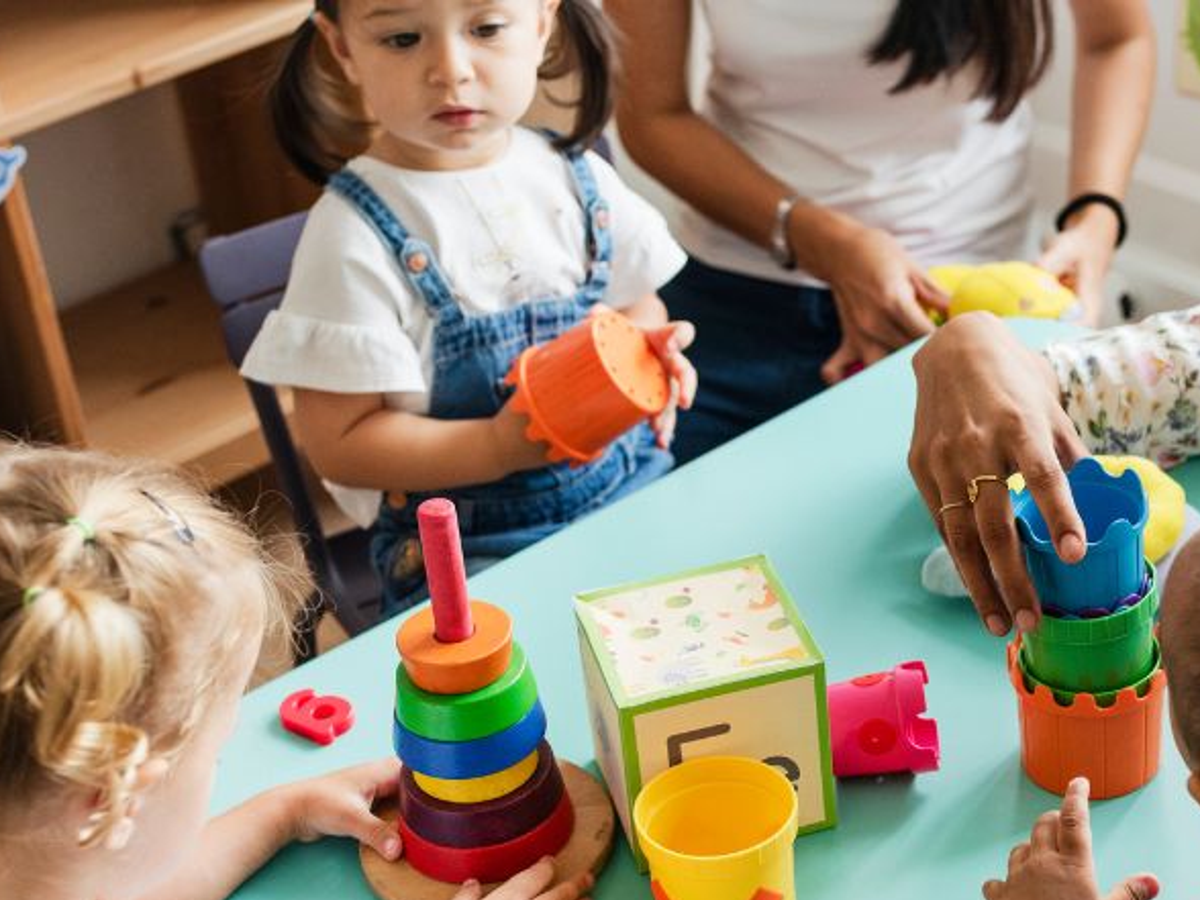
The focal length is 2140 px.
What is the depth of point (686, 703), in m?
1.26
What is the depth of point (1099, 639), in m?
1.28
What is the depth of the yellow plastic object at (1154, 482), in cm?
146.5
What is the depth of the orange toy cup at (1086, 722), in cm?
129.8
